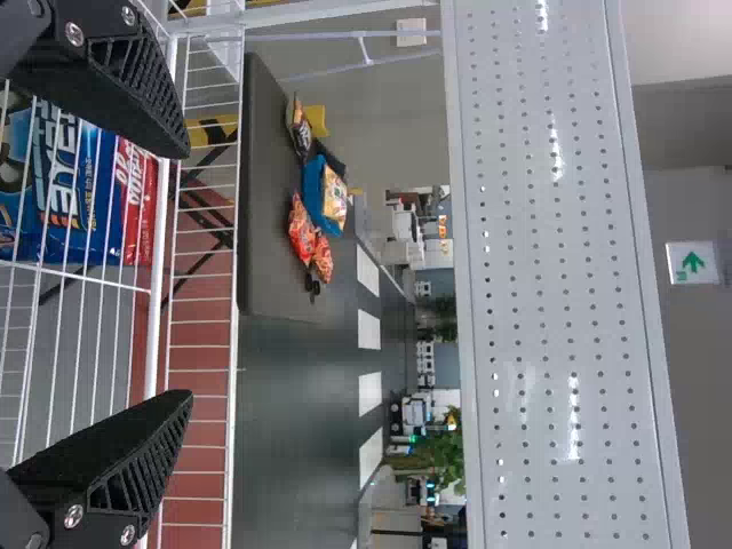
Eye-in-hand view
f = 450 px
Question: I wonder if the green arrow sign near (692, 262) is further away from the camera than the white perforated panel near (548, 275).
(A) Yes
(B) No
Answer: A

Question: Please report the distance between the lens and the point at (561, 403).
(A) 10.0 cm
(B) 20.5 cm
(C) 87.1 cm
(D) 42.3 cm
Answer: D

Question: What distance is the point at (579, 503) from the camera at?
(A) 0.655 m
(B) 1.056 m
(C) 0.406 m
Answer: C

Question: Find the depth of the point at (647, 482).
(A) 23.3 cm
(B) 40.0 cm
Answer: B

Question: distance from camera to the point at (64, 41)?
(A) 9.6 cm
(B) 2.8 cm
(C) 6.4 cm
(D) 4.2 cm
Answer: A

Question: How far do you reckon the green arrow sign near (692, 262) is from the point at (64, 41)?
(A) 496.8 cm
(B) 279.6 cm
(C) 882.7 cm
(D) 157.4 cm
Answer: B

